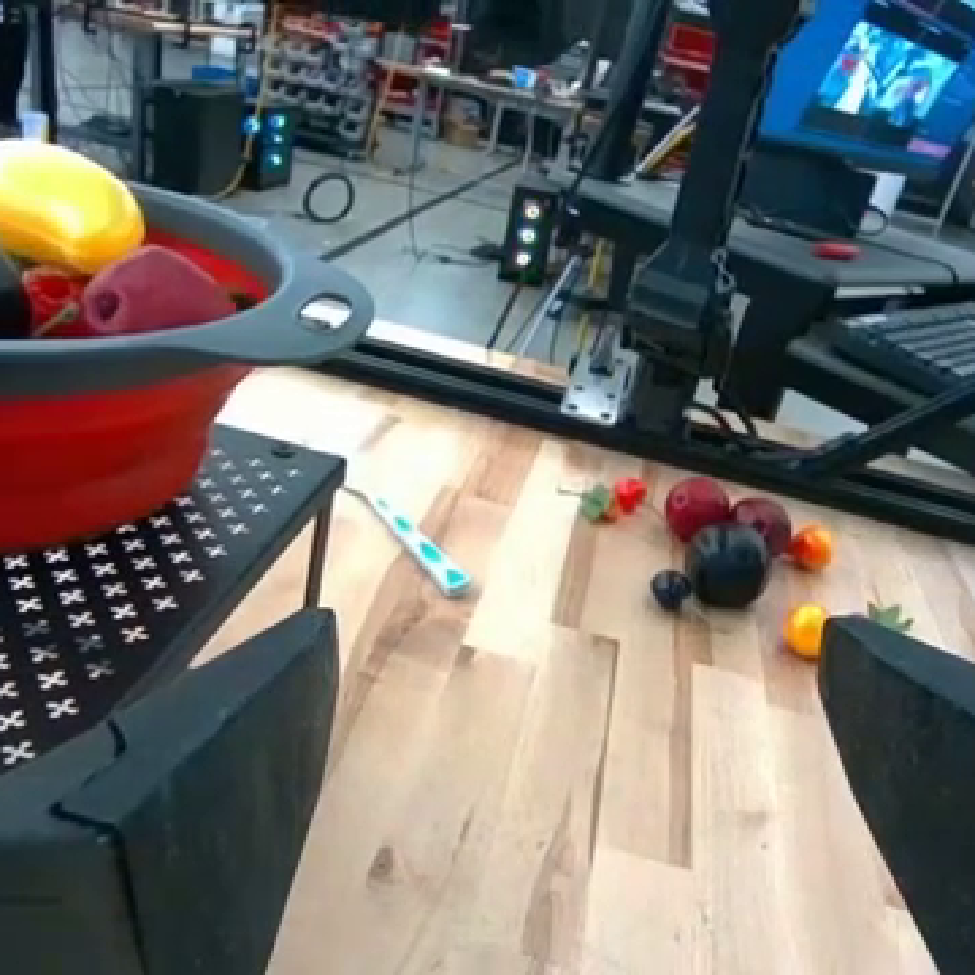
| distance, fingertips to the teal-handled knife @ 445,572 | 15.5 inches |
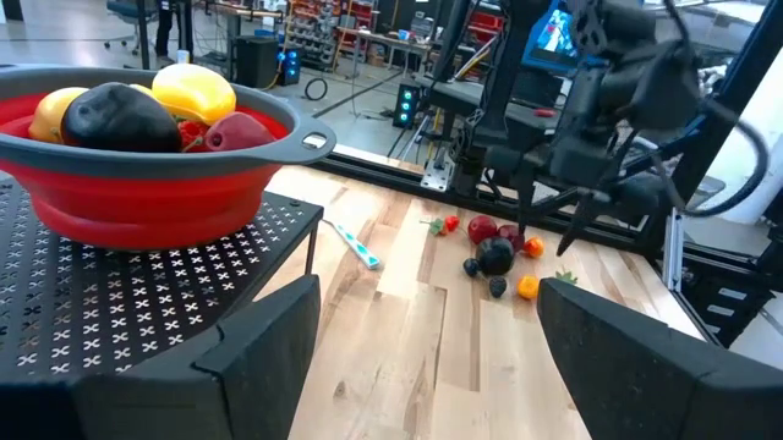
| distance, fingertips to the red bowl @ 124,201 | 6.7 inches |
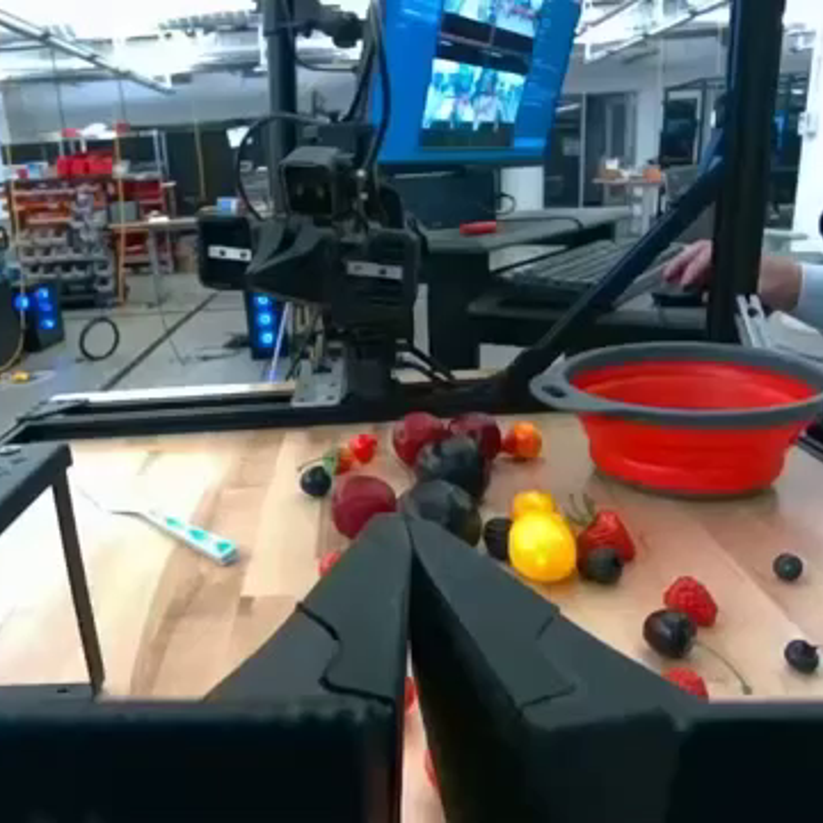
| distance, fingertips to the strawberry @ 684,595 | 12.1 inches |
